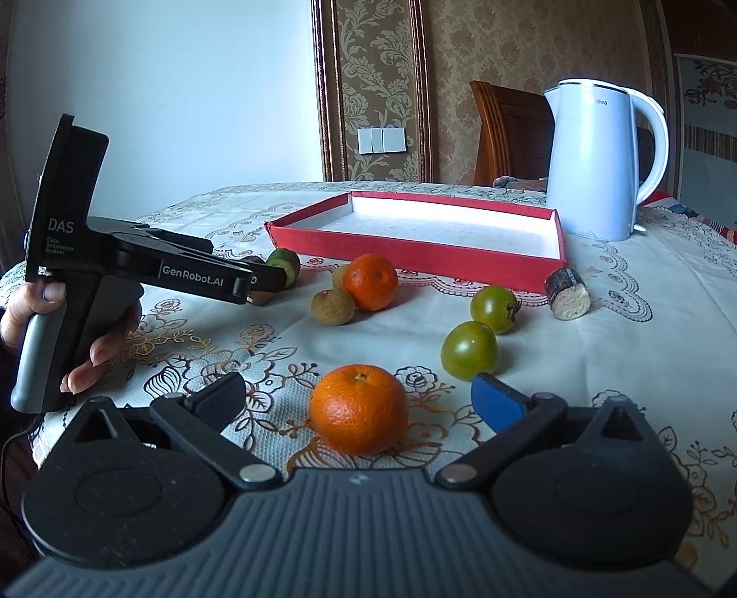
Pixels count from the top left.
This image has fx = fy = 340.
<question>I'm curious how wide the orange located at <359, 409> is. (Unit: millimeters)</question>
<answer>Something like 42 mm.</answer>
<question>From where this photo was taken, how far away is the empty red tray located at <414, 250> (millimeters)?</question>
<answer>It's about 313 mm away.</answer>
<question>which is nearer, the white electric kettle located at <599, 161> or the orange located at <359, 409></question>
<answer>That would be the orange.</answer>
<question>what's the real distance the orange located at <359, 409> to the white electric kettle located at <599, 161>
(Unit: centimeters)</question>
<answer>Best guess: 47.1 cm.</answer>
